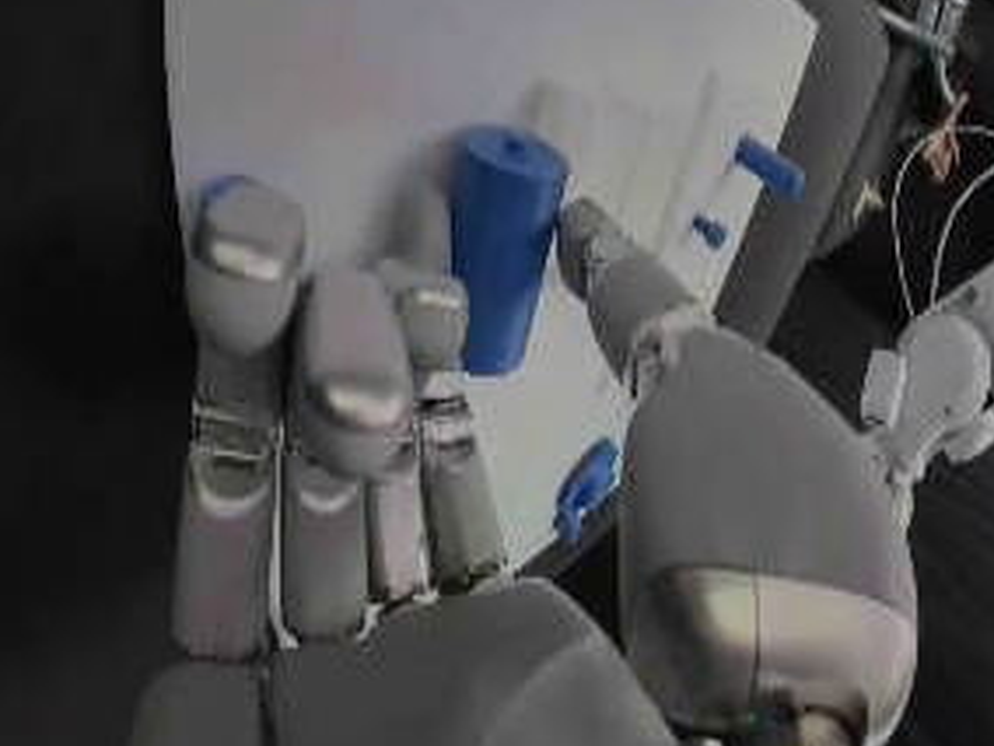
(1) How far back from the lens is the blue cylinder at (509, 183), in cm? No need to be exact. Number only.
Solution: 13
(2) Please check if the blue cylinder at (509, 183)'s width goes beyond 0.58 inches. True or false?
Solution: True
